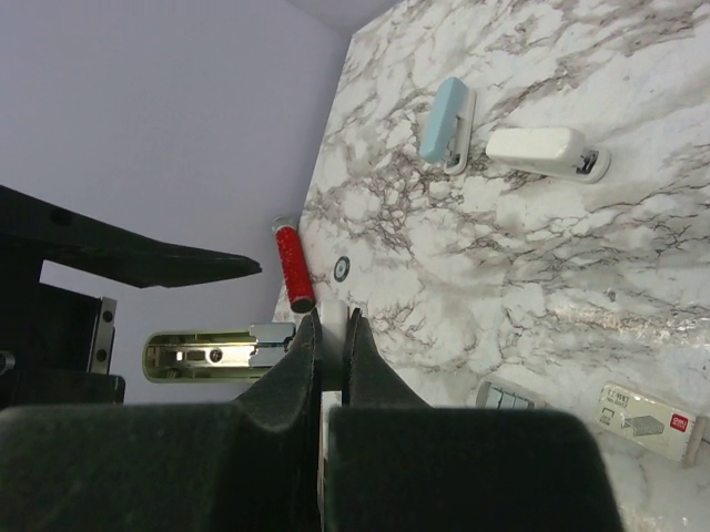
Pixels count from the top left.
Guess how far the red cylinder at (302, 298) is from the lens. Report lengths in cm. 68.5 cm.
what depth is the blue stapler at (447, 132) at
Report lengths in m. That's 0.466 m.
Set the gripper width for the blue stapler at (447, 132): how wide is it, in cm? Maybe 5.0 cm.
